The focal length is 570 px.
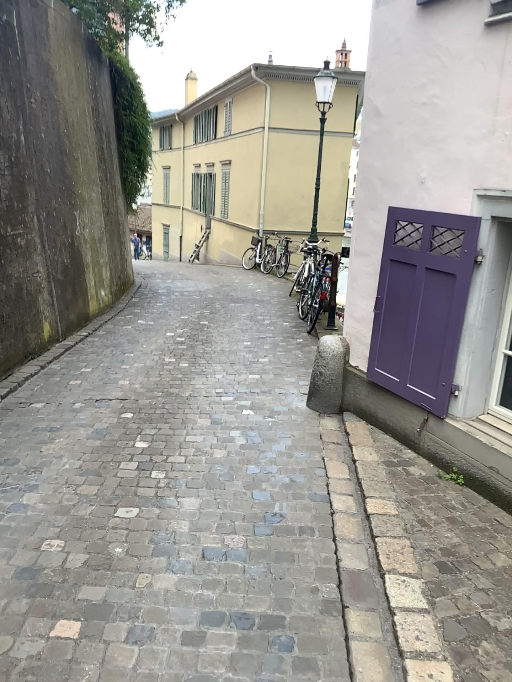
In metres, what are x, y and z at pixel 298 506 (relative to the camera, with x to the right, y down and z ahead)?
(0.22, 0.87, 2.87)

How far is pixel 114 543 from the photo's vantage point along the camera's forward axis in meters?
2.50

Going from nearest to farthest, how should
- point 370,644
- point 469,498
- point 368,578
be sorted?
point 370,644 < point 368,578 < point 469,498

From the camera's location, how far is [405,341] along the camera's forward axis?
352 centimetres

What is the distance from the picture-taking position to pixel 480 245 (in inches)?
118

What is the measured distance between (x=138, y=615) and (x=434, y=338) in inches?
85.2

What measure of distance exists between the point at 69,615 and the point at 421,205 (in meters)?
2.75

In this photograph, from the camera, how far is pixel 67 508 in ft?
9.06

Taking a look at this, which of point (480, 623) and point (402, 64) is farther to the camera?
point (402, 64)

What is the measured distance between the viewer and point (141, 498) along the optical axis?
114 inches

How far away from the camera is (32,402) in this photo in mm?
4273

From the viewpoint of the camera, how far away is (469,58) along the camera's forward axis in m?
2.96

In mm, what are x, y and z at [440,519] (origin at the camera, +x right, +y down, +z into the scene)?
(899, 905, 2766)

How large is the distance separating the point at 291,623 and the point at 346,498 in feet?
3.27

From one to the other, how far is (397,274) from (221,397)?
1.72 m

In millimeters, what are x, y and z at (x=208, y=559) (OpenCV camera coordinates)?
(-199, 960, 2416)

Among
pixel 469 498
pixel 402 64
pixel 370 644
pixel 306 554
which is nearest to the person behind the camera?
pixel 370 644

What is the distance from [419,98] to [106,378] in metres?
3.24

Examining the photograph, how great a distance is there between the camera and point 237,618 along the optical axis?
2.09 m

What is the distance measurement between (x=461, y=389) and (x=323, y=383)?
126 cm

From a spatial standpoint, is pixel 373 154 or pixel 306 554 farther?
pixel 373 154

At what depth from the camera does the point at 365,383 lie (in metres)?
3.93

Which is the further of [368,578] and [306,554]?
[306,554]
